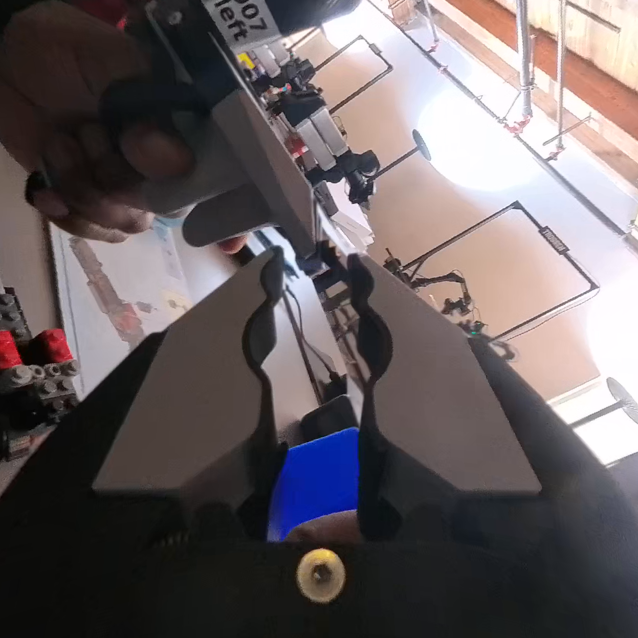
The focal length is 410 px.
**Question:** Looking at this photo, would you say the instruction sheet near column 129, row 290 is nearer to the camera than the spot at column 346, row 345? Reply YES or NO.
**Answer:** YES.

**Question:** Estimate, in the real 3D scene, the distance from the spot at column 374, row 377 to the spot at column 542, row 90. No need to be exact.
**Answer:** 18 ft.

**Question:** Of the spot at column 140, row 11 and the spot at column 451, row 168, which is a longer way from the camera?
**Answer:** The spot at column 451, row 168.

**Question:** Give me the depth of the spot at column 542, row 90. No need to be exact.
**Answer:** 14 ft.

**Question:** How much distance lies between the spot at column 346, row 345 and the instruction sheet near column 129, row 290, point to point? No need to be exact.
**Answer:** 11 ft.

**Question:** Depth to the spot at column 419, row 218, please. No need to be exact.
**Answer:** 15 ft.

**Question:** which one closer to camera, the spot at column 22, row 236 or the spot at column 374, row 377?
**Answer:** The spot at column 374, row 377.

